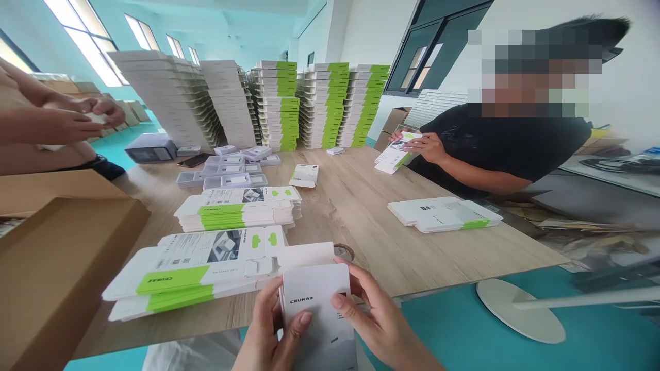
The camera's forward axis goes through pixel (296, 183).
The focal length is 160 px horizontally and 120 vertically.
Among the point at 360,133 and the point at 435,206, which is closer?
the point at 435,206

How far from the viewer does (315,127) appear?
0.819 m

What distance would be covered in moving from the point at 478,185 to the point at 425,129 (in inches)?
18.75

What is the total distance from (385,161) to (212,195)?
0.676m

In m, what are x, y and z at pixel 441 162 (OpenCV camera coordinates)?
(0.527, -0.101, 0.583)

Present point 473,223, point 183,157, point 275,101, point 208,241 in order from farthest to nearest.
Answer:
1. point 183,157
2. point 275,101
3. point 473,223
4. point 208,241

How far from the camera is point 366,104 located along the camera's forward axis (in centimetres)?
76.6

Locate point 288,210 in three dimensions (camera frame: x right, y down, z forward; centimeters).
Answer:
(-2.0, 7.9, 34.8)

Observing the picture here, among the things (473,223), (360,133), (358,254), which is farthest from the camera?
(360,133)

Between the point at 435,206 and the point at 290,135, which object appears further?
the point at 290,135

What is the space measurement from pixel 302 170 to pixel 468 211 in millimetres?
519

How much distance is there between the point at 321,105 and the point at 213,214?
2.470ft

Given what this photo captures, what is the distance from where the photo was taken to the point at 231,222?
0.339 meters

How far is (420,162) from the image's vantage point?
83.9 cm

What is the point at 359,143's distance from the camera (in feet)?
3.096

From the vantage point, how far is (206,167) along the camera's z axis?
58.9 centimetres

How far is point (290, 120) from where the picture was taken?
0.739 meters

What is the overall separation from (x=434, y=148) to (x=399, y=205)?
324mm

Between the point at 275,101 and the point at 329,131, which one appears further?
the point at 329,131

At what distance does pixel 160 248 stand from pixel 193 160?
2.520 ft

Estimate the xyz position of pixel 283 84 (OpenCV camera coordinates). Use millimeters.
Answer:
(-60, -568, 690)

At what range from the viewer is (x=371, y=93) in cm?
73.6

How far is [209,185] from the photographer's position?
491 millimetres
